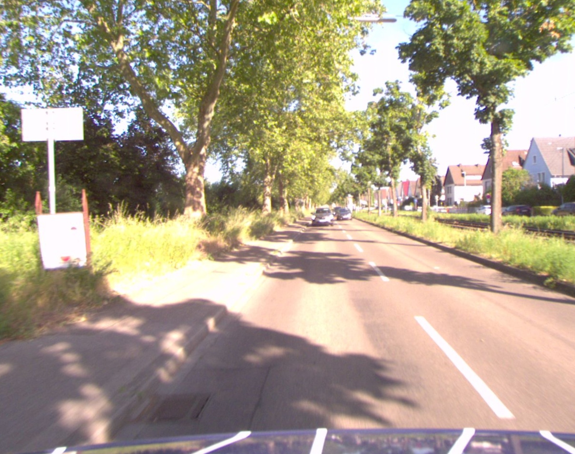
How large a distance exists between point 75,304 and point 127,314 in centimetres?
71

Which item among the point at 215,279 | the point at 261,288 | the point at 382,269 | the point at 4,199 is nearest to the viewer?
the point at 261,288

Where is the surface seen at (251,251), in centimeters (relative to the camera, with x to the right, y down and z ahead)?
(-120, 86, 1591)

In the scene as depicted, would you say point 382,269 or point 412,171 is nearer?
point 382,269

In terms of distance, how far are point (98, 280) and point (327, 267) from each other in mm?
6566

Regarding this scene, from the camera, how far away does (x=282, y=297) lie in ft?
27.2

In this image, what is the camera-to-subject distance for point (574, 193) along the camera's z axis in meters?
40.1

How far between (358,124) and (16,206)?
881 inches

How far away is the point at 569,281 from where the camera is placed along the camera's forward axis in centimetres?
705

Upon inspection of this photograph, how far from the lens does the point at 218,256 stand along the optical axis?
496 inches

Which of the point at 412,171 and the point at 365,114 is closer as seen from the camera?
the point at 412,171

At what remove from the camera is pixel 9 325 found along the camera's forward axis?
5.12m

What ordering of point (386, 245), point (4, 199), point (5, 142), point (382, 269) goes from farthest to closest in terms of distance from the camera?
point (386, 245)
point (4, 199)
point (5, 142)
point (382, 269)

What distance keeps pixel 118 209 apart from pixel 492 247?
55.4 ft

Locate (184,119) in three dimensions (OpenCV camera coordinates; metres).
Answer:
(-7.95, -8.58, 35.09)

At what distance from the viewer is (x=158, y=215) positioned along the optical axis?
25311 millimetres

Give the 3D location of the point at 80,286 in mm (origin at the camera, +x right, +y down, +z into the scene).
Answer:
(-3033, 869, 6808)

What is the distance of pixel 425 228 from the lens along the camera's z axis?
70.9 feet

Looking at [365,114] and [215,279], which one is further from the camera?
[365,114]

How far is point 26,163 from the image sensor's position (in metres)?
14.0

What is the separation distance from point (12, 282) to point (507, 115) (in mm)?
13111

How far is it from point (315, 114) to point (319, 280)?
893 inches

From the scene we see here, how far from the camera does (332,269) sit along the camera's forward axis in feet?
37.9
